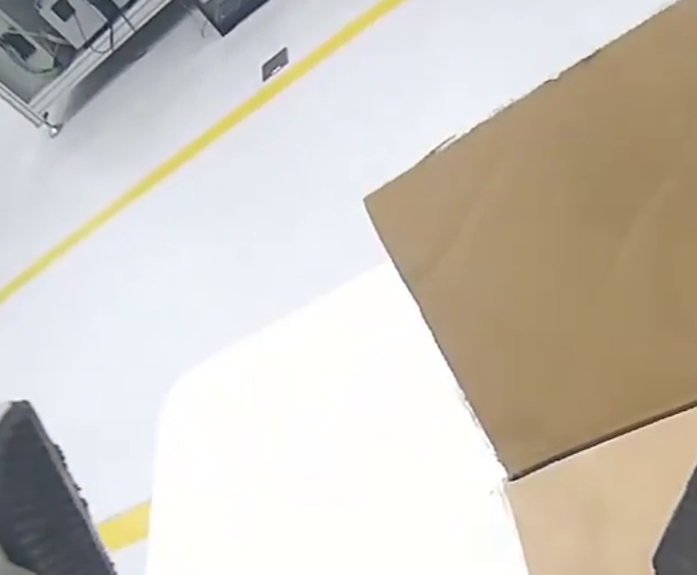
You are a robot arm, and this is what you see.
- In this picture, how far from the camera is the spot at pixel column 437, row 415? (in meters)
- Roughly 0.47 m.
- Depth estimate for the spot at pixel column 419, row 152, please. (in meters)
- Roughly 1.68 m.
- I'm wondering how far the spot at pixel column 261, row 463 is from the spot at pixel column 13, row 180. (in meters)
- Roughly 3.41 m.
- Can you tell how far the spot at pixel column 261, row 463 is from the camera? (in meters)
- Roughly 0.55 m.
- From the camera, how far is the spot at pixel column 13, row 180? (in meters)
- Roughly 3.46 m.
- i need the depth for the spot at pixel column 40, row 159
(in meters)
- Roughly 3.38 m.
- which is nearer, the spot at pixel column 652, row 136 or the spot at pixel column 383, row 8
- The spot at pixel column 652, row 136.
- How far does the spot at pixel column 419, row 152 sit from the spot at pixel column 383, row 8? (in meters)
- Roughly 0.73 m.
